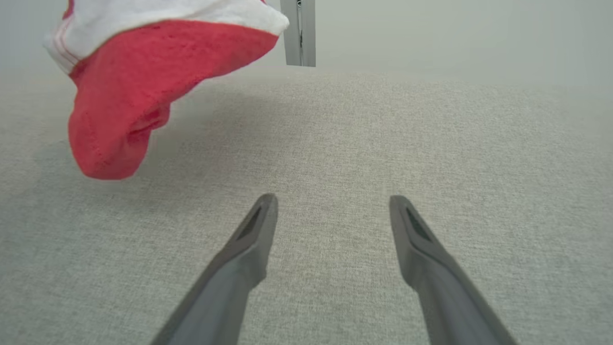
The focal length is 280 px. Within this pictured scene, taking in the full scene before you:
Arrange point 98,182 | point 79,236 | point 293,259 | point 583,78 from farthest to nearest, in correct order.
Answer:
point 583,78
point 98,182
point 79,236
point 293,259

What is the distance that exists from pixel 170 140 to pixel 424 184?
220mm

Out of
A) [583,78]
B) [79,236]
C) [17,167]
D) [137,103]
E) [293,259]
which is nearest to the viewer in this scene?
[137,103]

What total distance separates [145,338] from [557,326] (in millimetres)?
214

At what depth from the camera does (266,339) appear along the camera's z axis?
140mm

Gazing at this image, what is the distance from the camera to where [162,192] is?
21.3cm

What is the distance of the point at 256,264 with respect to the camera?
0.083m

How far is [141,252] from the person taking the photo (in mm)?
178

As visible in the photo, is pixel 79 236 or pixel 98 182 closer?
pixel 79 236

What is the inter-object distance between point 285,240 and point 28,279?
158 mm

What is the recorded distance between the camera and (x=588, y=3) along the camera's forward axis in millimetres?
516

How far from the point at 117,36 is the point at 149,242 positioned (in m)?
0.120

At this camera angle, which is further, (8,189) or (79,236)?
(8,189)

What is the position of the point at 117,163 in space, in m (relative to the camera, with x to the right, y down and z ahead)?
(-0.105, -0.005, 0.162)

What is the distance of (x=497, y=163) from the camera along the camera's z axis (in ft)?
0.739

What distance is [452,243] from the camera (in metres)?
0.172

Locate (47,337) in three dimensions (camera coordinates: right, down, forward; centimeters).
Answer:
(-13.9, 8.8, 14.9)

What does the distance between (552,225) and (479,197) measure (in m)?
0.049

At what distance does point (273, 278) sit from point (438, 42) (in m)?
0.658

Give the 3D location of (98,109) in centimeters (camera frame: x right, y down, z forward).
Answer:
(-10.8, -3.3, 15.1)

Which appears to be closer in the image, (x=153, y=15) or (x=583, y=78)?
(x=153, y=15)

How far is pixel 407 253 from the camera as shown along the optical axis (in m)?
0.082

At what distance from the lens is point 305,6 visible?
627 millimetres
